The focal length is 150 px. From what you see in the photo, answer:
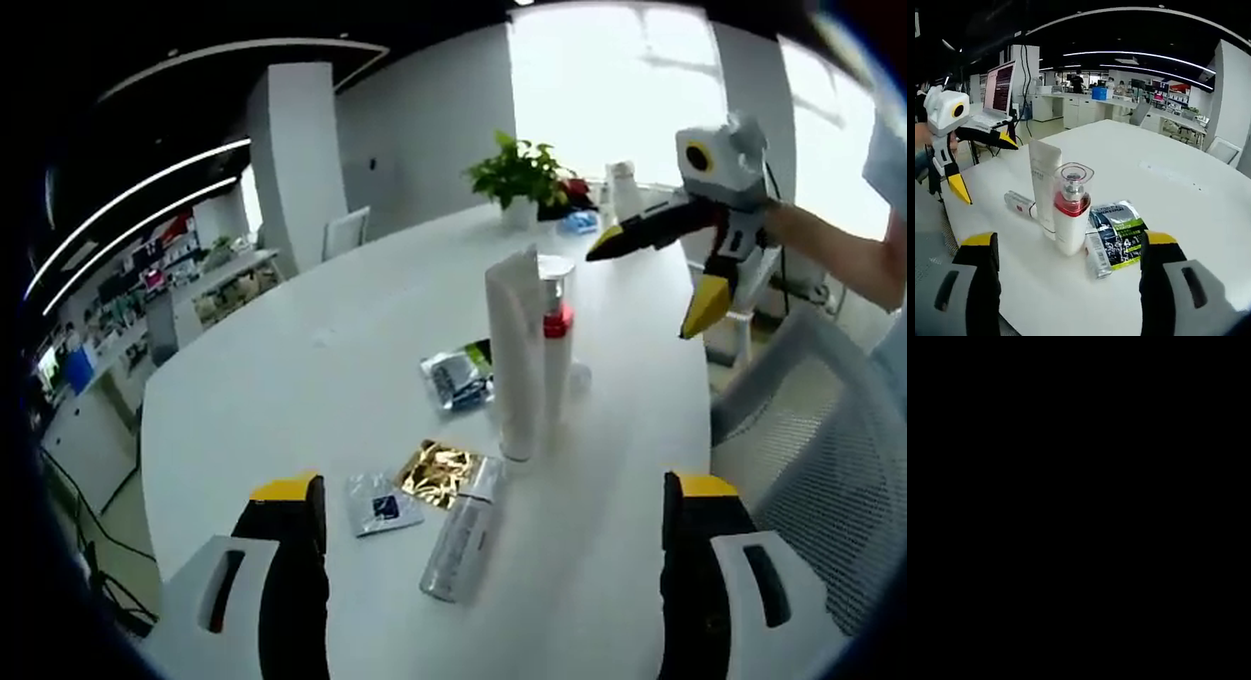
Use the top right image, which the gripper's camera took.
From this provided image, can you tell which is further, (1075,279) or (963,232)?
(963,232)

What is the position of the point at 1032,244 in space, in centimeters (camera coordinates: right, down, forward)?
(-9.0, 14.1, 23.5)

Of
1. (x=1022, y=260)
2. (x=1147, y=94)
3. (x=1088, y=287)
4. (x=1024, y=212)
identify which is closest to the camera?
(x=1088, y=287)

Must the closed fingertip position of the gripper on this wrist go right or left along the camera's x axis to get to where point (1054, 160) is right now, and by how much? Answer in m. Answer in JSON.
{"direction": "left", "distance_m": 0.031}

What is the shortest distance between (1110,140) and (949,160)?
67.0cm

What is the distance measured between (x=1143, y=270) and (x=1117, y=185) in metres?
0.344

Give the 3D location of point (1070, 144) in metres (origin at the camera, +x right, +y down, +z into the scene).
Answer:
(-0.053, -0.103, 0.638)

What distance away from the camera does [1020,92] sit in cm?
364.6

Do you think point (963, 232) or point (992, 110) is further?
point (992, 110)

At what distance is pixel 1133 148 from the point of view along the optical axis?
25.67 inches

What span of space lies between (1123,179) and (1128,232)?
0.639ft

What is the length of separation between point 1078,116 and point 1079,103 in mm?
285

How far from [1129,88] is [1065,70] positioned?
8.430 feet

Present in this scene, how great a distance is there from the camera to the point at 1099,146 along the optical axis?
0.639 metres

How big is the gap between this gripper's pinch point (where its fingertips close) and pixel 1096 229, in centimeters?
16.4

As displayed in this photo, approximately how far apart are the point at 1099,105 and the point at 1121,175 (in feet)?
8.270

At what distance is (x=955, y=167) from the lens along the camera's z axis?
0.519ft

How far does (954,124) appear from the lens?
6.57 inches

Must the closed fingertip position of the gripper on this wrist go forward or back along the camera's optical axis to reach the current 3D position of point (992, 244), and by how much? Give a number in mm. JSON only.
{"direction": "back", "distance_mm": 51}

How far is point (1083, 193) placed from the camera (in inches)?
6.48

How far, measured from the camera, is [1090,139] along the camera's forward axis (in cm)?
71.1

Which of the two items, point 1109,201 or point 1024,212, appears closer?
point 1024,212

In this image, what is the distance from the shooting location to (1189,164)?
22.73 inches

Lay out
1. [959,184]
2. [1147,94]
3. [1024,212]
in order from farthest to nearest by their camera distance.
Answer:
1. [1147,94]
2. [1024,212]
3. [959,184]

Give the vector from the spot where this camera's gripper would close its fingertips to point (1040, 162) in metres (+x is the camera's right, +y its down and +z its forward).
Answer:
(-0.052, -0.062, 0.048)

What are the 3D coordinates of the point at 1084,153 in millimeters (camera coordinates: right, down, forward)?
(7, -55, 568)

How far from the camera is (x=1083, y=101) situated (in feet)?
8.766
